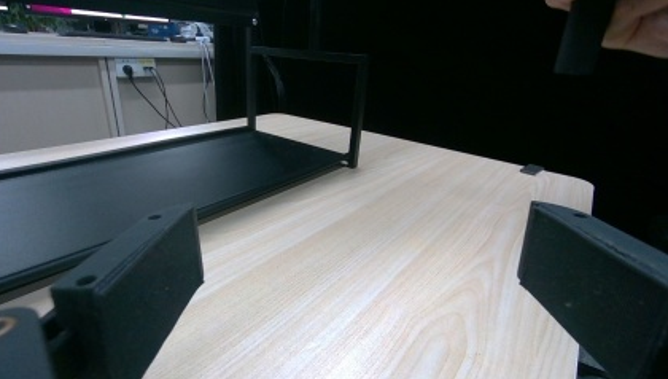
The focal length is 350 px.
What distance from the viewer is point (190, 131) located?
0.605 m

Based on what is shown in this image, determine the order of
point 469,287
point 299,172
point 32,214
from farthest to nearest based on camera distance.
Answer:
1. point 299,172
2. point 32,214
3. point 469,287

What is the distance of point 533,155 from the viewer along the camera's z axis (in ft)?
3.406

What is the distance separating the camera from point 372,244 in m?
0.287

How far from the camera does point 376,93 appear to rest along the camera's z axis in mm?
1270

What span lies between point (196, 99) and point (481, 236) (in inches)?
70.49

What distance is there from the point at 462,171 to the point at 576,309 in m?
0.430

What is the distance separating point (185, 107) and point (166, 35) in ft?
1.659

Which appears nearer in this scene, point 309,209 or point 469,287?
point 469,287

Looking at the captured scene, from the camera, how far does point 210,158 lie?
1.436 ft

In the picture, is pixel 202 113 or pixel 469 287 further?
pixel 202 113

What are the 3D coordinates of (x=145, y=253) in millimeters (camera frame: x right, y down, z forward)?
(-38, 13, 69)

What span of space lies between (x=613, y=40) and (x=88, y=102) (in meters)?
1.698

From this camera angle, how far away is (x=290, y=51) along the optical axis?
0.468m

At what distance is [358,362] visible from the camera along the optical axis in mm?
176

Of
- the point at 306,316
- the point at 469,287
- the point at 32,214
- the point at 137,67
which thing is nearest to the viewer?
the point at 306,316

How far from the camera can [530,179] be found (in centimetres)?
47.6

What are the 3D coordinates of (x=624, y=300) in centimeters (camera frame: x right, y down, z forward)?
(5.7, 2.2, 6.7)

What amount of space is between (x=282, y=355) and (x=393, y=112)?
3.811 feet

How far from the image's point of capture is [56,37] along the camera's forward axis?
4.393 ft

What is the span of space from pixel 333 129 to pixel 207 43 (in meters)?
1.470

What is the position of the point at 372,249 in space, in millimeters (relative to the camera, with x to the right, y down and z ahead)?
(31, 48, 280)

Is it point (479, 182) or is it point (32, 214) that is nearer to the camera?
point (32, 214)
